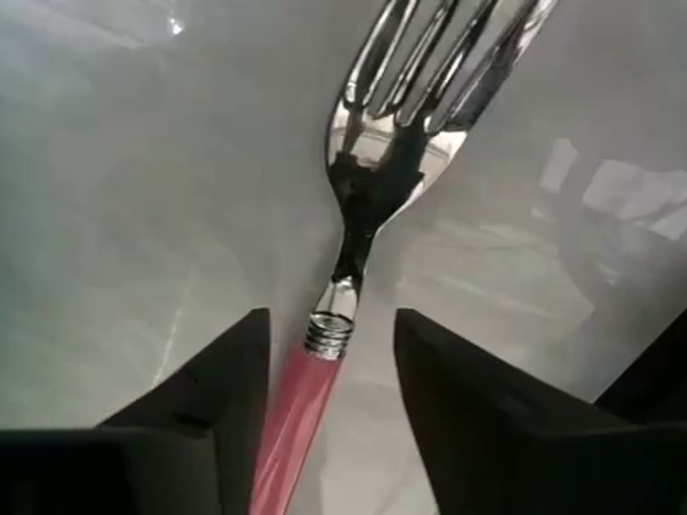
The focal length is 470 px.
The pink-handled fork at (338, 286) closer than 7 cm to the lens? No.
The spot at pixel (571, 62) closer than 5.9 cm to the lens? No.
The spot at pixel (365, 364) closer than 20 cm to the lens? Yes.
